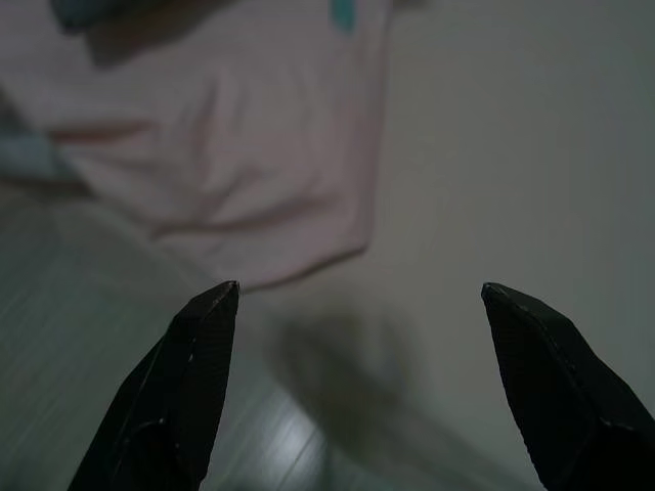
Operator: How much farther from the viewer is point (360, 292) than point (197, 318) (inches)? A rough figure will do.
Robot: 9 inches farther.
Operator: How much farther from the viewer is point (323, 82) than point (204, 459) (inches)? A rough figure will do.
Robot: 9 inches farther.
Operator: How much farther from the viewer is point (312, 91) than point (202, 299) (inches)? A rough figure will do.
Robot: 8 inches farther.
